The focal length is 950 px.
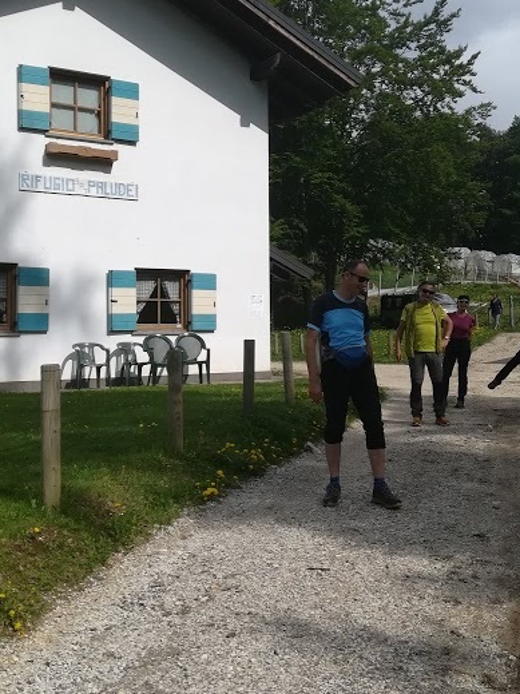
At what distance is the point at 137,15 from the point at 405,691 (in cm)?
1456

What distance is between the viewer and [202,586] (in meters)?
5.56

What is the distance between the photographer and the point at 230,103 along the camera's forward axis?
17.4 m

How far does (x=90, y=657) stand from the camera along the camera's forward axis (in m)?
4.59

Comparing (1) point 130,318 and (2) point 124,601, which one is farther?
(1) point 130,318

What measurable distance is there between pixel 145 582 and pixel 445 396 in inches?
281

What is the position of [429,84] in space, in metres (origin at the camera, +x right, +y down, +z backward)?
(7.05, -10.87, -39.12)

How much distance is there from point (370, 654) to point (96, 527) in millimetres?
2545

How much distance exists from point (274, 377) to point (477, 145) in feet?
86.6

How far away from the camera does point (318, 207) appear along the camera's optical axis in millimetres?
38539

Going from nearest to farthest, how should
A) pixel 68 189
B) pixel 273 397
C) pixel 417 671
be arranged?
1. pixel 417 671
2. pixel 273 397
3. pixel 68 189

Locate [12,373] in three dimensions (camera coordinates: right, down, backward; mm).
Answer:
(-3942, 423, -15219)

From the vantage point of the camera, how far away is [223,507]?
7.52 meters

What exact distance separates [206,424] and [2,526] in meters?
4.34

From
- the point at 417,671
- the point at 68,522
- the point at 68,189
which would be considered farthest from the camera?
the point at 68,189

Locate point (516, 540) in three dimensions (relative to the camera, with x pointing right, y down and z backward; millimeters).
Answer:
(1692, 1274, -6403)

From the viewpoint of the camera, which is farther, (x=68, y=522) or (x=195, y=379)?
(x=195, y=379)

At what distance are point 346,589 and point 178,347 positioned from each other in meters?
11.1

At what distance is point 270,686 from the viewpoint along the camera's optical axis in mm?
4139

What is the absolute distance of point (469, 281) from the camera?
202 feet

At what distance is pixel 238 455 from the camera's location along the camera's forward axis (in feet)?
29.7

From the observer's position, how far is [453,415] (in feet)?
42.5

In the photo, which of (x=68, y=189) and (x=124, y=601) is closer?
(x=124, y=601)
